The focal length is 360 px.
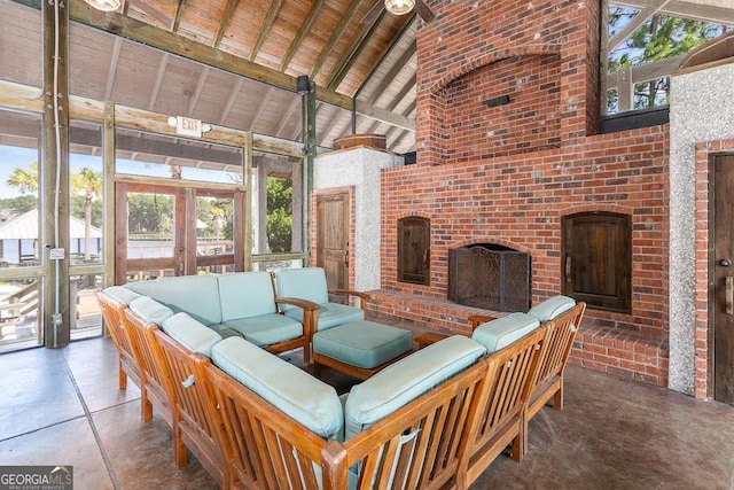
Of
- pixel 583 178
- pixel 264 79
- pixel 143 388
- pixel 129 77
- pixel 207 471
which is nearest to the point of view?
pixel 207 471

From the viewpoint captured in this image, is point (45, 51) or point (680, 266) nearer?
point (680, 266)

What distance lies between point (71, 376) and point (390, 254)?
4037 millimetres

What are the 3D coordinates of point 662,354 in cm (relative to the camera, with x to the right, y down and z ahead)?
(250, 92, 302)

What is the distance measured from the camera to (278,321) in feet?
11.0

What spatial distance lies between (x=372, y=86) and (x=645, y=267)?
5.39 m

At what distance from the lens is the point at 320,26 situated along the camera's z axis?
5855mm

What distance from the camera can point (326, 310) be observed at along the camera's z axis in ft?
12.2

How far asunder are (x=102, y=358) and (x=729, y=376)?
558cm

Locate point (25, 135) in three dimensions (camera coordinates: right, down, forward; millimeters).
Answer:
(-3769, -1204, 3945)

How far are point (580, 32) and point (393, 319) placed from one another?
13.5ft

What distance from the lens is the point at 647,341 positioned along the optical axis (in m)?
3.21

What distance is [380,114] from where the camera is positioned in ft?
23.6

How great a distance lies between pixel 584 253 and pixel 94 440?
4.48 metres

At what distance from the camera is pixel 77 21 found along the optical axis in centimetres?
414

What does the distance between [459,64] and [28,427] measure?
19.1 ft

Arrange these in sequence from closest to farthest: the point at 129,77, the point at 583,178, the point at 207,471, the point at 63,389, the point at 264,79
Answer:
the point at 207,471 → the point at 63,389 → the point at 583,178 → the point at 129,77 → the point at 264,79

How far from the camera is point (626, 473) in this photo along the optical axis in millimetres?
1969

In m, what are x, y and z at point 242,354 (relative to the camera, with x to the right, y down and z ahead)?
(-0.49, 0.42, 1.39)

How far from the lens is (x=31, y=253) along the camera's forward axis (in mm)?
4031

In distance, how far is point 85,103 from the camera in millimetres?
4223

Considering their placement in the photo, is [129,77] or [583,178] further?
[129,77]

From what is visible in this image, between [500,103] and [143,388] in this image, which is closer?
[143,388]
